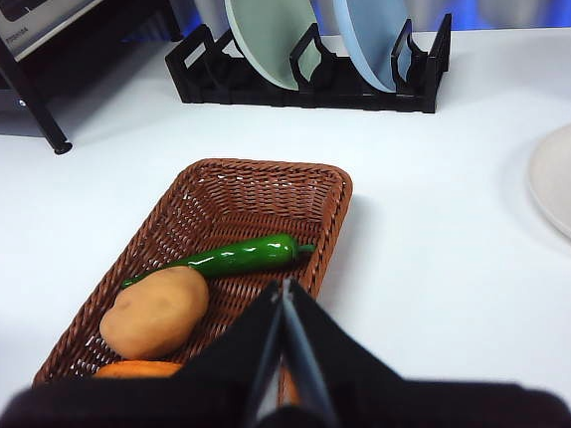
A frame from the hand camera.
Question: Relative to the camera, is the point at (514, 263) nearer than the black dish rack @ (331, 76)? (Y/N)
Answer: Y

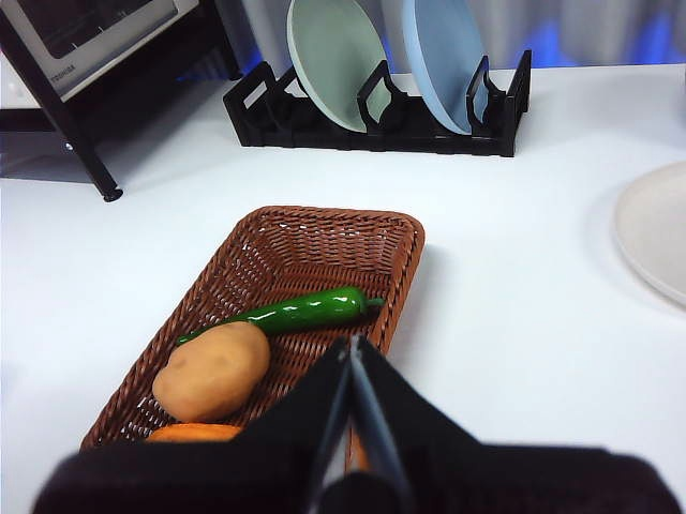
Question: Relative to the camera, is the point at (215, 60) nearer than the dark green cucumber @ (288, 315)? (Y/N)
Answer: N

